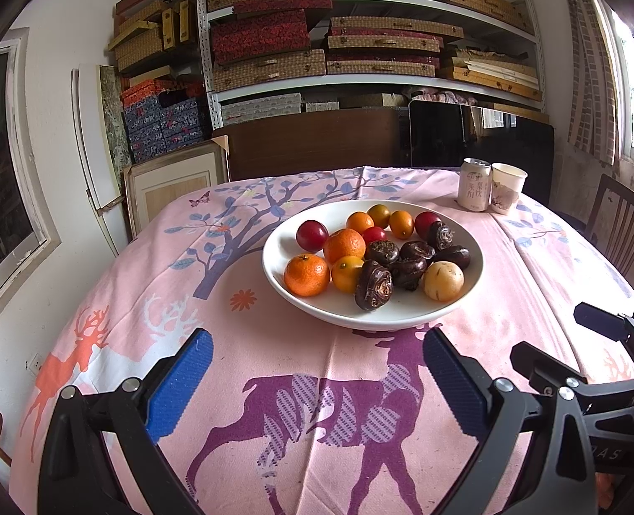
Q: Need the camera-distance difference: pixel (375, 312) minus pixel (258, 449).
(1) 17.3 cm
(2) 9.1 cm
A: (2)
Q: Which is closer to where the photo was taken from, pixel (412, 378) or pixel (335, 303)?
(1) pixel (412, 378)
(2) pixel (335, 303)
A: (1)
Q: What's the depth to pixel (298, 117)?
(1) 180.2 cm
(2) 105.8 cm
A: (2)
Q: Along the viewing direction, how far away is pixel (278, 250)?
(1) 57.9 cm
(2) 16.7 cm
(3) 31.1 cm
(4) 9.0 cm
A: (3)
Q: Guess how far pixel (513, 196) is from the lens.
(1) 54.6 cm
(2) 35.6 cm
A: (2)
